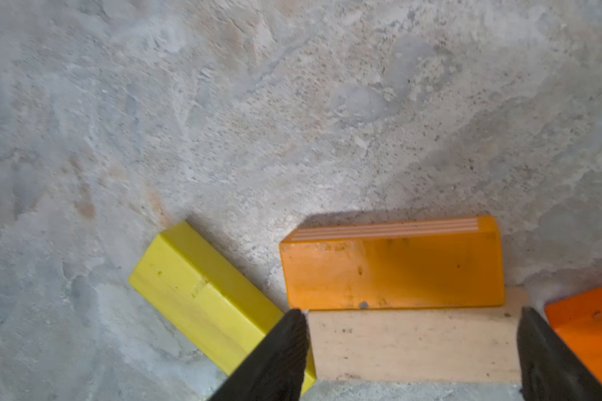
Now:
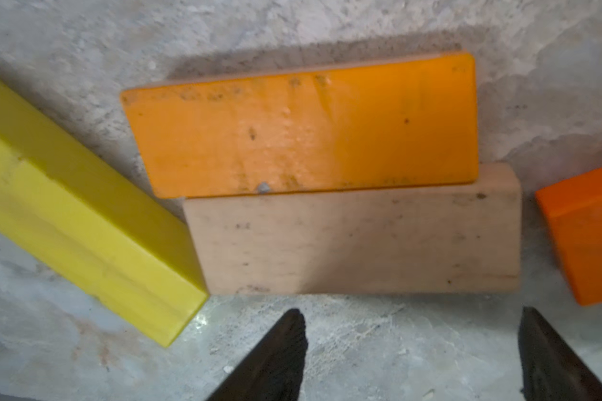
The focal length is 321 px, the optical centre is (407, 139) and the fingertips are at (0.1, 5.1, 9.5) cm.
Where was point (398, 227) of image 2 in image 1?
[452, 335]
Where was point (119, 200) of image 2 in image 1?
[262, 309]
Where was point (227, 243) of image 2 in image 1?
[335, 342]
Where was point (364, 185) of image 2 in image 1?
[430, 306]
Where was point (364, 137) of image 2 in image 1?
[432, 278]
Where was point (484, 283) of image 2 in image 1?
[512, 376]
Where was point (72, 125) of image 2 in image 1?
[229, 253]
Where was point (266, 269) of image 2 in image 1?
[359, 362]
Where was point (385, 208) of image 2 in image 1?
[443, 321]
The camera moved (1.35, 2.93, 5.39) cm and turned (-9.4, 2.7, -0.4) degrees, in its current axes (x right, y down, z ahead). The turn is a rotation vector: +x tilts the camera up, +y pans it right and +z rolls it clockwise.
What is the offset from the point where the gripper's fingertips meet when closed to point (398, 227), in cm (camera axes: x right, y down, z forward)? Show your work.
In image 1: (452, 335)
Lens distortion: small, but non-square pixels can throw off triangulation
Depth by eye ≈ 8.3 cm
Right of the camera ≈ -0.2 cm
Down from the camera ≈ 2.1 cm
From the fingertips = (right, down, depth) − fingertips = (-0.2, 2.1, 8.3) − (0.1, 5.1, 9.5) = (-0.3, -3.0, -1.2) cm
Between the fingers? no
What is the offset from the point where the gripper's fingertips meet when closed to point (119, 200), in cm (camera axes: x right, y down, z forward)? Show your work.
In image 1: (262, 309)
Lens distortion: small
With the camera's turn undone = (262, 309) rotated by (9.4, -2.7, 0.4) degrees = (253, 248)
Parallax in x = 253 − 119 = 134 px
Pixels from centre = 253 − 407 = -154 px
Depth = (focal length × move right − pixels from centre × move ahead) / parallax = (321 × 1.35 − (-154) × 5.39) / 134 = (433.35 − (-830.06)) / 134 = 1263.41 / 134 = 9.4 cm
Right of the camera ≈ -8.5 cm
Down from the camera ≈ 1.6 cm
From the fingertips = (right, down, depth) − fingertips = (-8.5, 1.6, 9.4) − (0.1, 5.1, 9.5) = (-8.6, -3.5, -0.1) cm
Between the fingers? no
